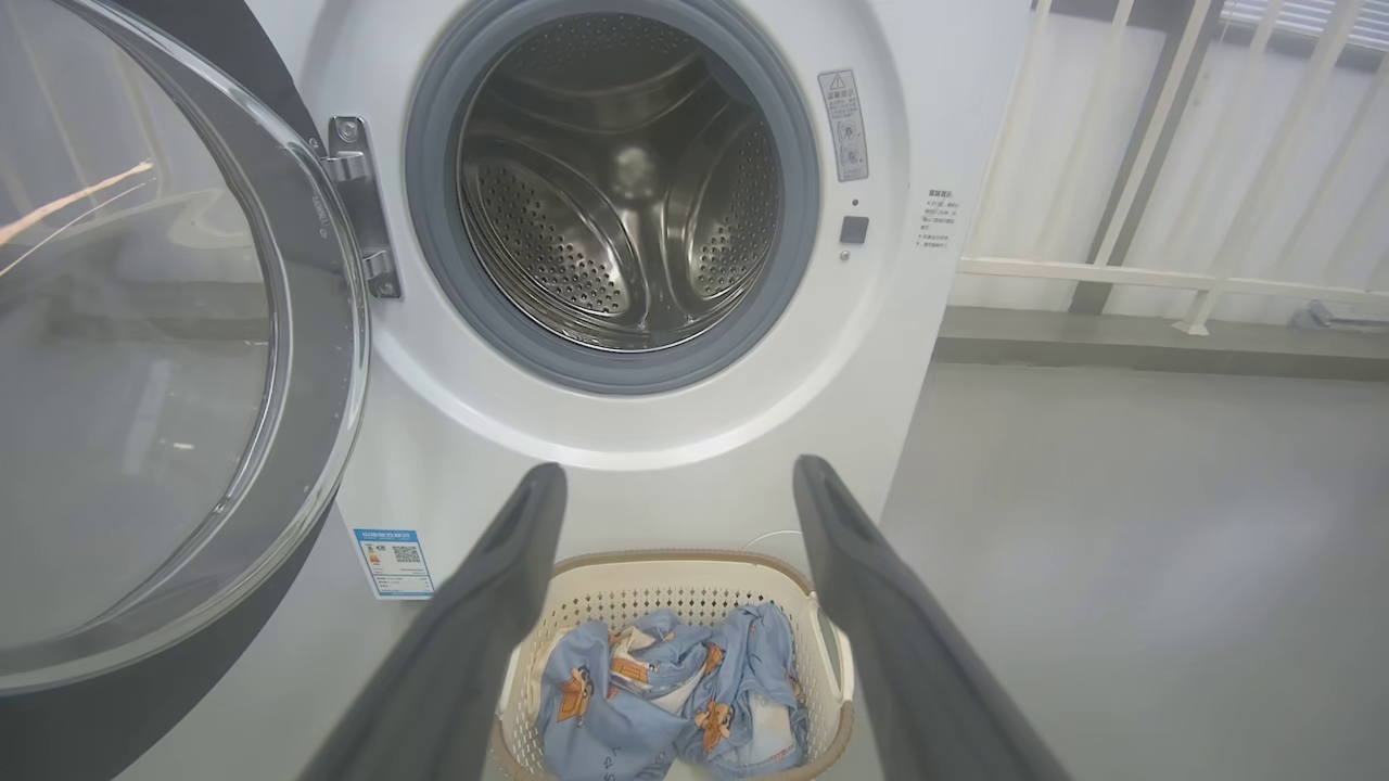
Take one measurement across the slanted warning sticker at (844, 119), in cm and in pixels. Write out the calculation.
Actual span ≈ 8.1 cm
Opposite edges: (835, 71), (857, 179)
Apparent span = √((857 − 835)² + (179 − 71)²) = 110 px
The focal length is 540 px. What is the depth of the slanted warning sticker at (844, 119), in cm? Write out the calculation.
Distance from the camera = focal length × actual span ÷ apparent span = 540 × 8.1 ÷ 110 = 39.8 cm
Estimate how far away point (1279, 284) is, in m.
1.435
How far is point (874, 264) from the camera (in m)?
0.464
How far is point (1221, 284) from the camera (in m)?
1.421
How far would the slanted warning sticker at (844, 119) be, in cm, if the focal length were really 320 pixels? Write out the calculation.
Distance from the camera = focal length × actual span ÷ apparent span = 320 × 8.1 ÷ 110 = 23.6 cm
